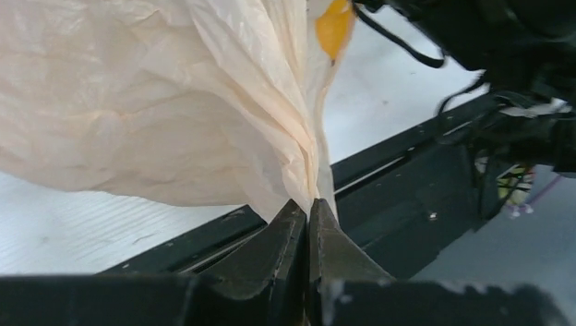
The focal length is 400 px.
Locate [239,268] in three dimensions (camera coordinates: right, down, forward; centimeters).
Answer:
(-1.0, 2.1, 8.2)

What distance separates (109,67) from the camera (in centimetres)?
26.9

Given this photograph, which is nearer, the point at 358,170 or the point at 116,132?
the point at 116,132

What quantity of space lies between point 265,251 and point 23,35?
0.250 meters

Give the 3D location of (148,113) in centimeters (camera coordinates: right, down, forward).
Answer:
(-9.1, -3.3, 27.1)

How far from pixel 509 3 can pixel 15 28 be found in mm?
277

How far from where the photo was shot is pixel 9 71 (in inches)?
10.22

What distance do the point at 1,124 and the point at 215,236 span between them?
16.4cm

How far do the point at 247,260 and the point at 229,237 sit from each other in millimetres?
265

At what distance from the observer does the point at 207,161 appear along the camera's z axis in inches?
11.38

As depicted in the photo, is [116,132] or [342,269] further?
[116,132]

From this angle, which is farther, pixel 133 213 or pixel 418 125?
pixel 418 125

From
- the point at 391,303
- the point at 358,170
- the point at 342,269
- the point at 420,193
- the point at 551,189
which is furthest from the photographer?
the point at 551,189

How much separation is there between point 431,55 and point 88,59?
33.4 cm

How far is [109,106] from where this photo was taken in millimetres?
272

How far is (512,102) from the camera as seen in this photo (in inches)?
8.60

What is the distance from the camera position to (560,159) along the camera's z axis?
439mm

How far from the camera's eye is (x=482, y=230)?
0.517 metres

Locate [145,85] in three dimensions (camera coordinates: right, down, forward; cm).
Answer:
(-9.0, -5.0, 26.3)

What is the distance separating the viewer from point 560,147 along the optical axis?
44.1 centimetres

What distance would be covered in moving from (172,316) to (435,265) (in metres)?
0.494

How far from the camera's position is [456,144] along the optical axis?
0.469 metres

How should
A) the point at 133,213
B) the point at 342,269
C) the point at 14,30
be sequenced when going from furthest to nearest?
the point at 133,213 > the point at 14,30 > the point at 342,269
